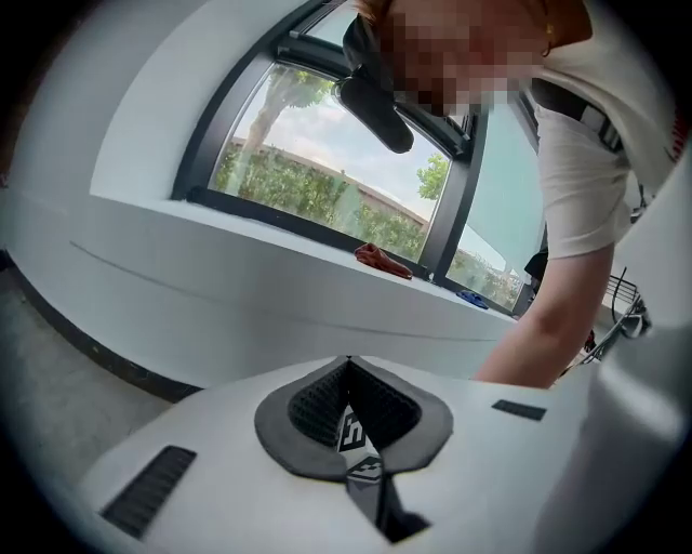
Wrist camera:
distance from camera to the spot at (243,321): 8 in
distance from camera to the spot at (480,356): 19 in
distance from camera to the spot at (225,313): 8 in
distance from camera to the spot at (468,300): 22 in
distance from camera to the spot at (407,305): 11 in
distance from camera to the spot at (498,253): 37 in
